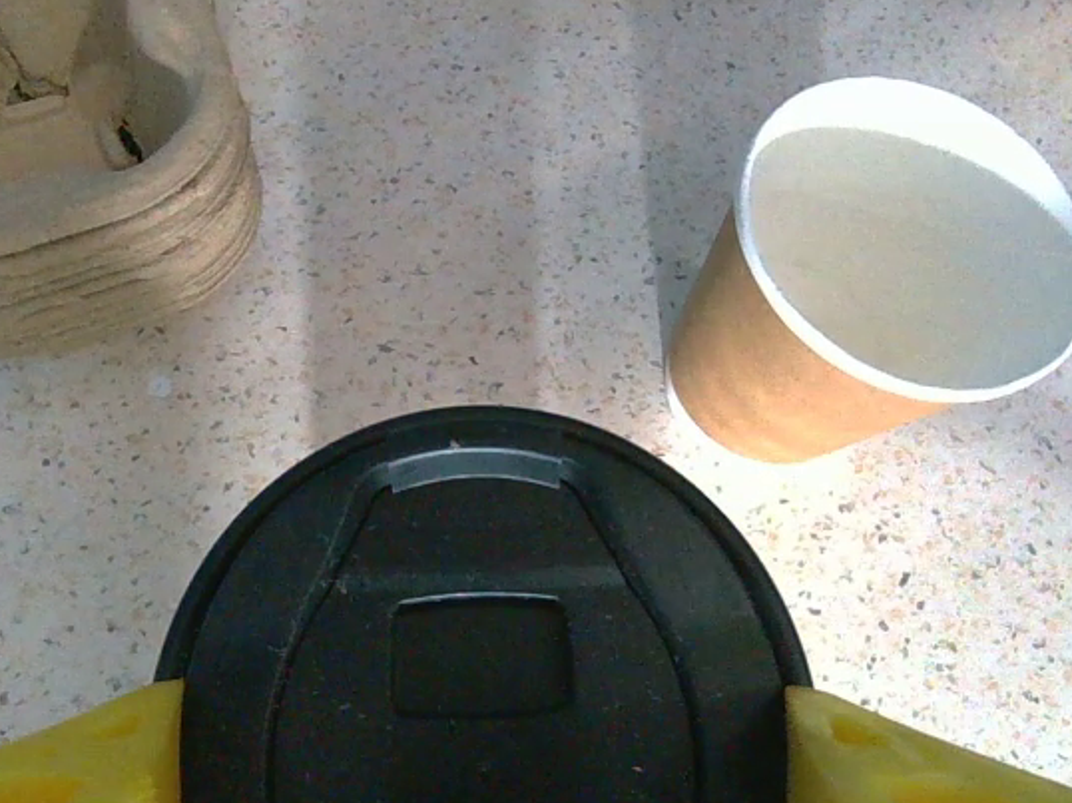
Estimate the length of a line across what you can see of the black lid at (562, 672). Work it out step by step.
Actual size ≈ 7.8 cm
Edges: (158, 672), (807, 672)
Size in the image = 807 - 158 = 649 px
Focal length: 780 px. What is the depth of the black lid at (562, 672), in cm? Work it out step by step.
Depth = focal length × actual size / size in the image = 780 × 7.8 / 649 = 9.4 cm
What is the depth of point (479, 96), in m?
0.294
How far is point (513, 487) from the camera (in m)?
0.097
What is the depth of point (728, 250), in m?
0.187
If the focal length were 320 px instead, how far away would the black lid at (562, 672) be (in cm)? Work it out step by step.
Depth = focal length × actual size / size in the image = 320 × 7.8 / 649 = 3.8 cm
